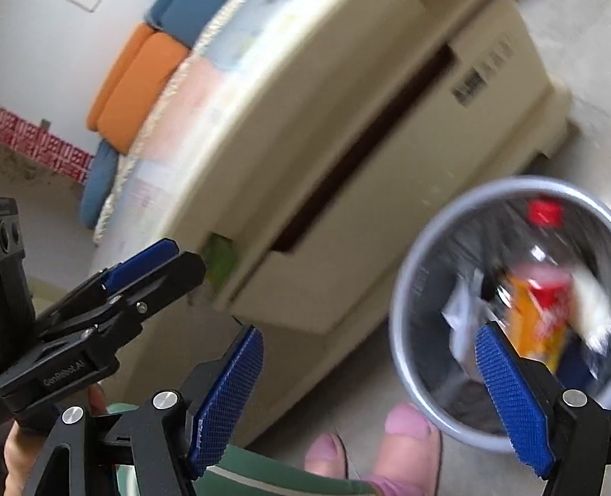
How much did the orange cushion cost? The photo can't show what the orange cushion cost.
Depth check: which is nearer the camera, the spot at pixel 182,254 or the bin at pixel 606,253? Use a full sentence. Comparing the spot at pixel 182,254 with the bin at pixel 606,253, the nearer to the camera is the spot at pixel 182,254.
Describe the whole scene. A gripper with black jaws and blue textured pads is held over a tiled floor, near a round bin holding a plastic bottle and other rubbish. A cream piece of furniture runs diagonally across the view, with orange and blue cushions beyond it. Someone in pink footwear is standing at the bottom, and part of a hand shows at the left.
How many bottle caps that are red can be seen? Just one.
